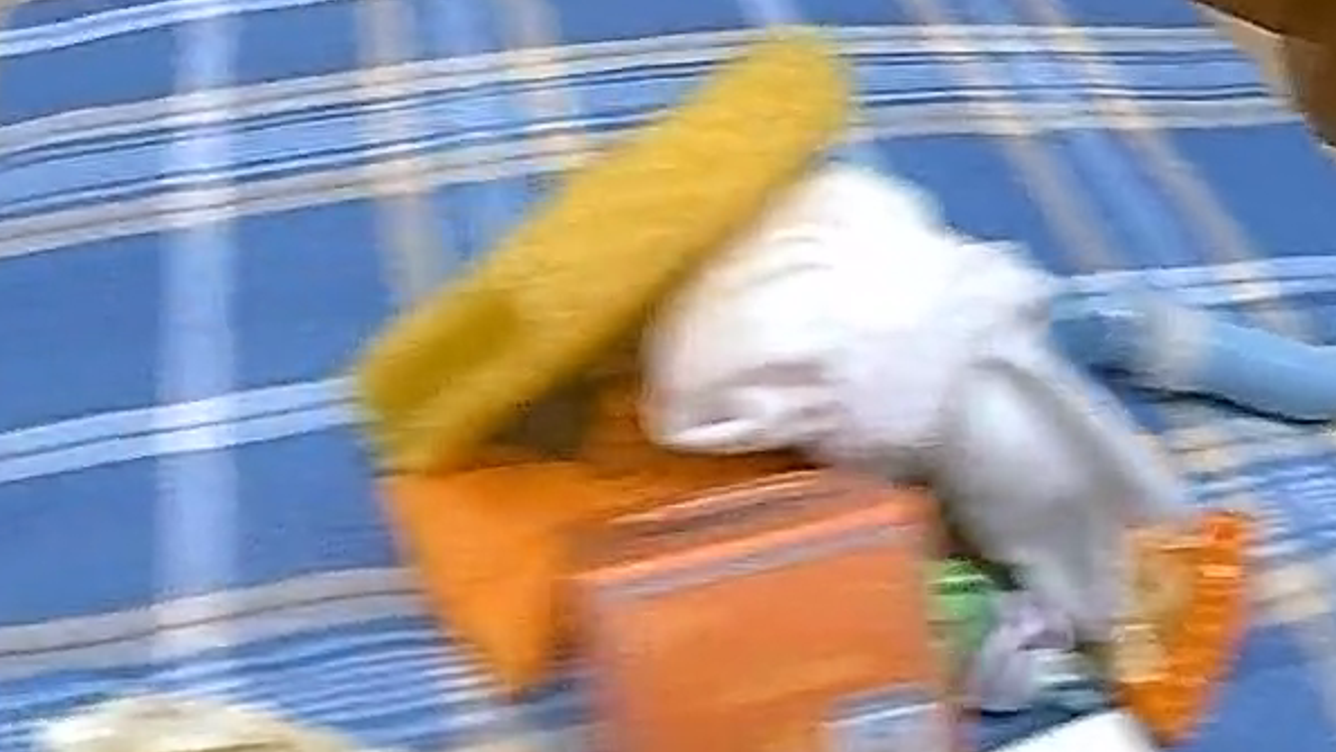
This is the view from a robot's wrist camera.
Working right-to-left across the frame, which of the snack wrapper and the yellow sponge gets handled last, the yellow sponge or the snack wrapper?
The yellow sponge
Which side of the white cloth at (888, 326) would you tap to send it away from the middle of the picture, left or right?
Left
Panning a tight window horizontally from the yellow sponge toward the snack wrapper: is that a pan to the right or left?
Right
